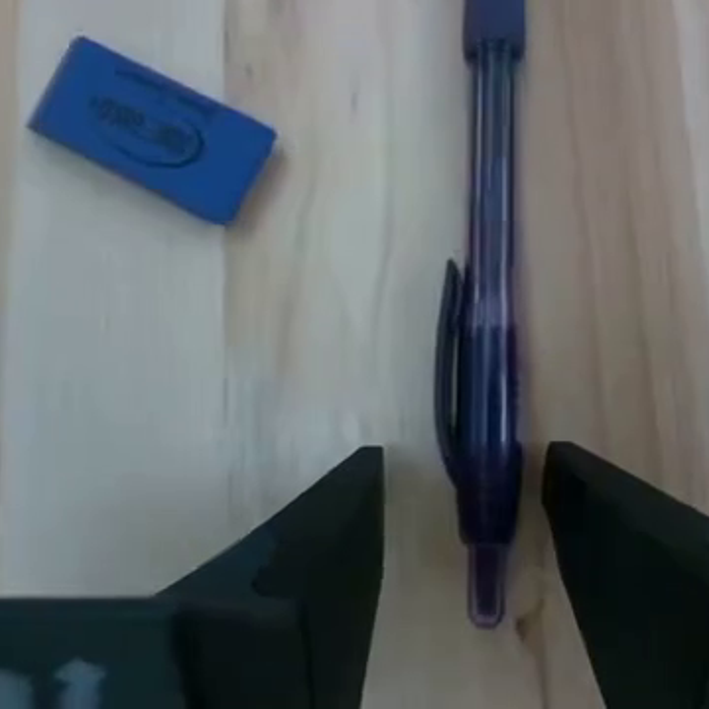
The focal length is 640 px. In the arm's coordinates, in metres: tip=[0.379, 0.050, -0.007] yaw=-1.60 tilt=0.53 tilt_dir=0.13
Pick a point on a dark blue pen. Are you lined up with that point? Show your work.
Dark blue pen: at (487, 355)
Going straight down, the gripper lands at: (463, 472)
Gap right in the image ~ 0.004 m
Gap up in the image ~ 0.019 m
Image right, in the arm's axes = (cos(yaw), sin(yaw)) = (cos(-1.60), sin(-1.60)) = (-0.029, -1.000)
Image up, in the arm's axes = (-sin(yaw), cos(yaw)) = (1.000, -0.029)
Move = gap right * image right + gap up * image up = 0.004 * (-0.029, -1.000) + 0.019 * (1.000, -0.029) = (0.019, -0.005) m
Target = tip + move = (0.379, 0.050) + (0.019, -0.005) = (0.398, 0.045) m
Distance to move = sqrt(0.019**2 + (-0.005)**2) = 0.01965 m
Lined up (within 0.02 m)? 0.01965 < 0.02, so yes
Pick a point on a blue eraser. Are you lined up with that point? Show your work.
Blue eraser: at (152, 134)
Going straight down, the gripper lands at: (463, 472)
Gap right in the image ~ -0.056 m
Gap up in the image ~ 0.061 m
Image right, in the arm's axes = (cos(yaw), sin(yaw)) = (cos(-1.60), sin(-1.60)) = (-0.029, -1.000)
Image up, in the arm's axes = (-sin(yaw), cos(yaw)) = (1.000, -0.029)
Move = gap right * image right + gap up * image up = -0.056 * (-0.029, -1.000) + 0.061 * (1.000, -0.029) = (0.063, 0.054) m
Target = tip + move = (0.379, 0.050) + (0.063, 0.054) = (0.442, 0.104) m
Distance to move = sqrt(0.063**2 + 0.054**2) = 0.083 m
Lined up (within 0.02 m)? 0.083 >= 0.02, so no
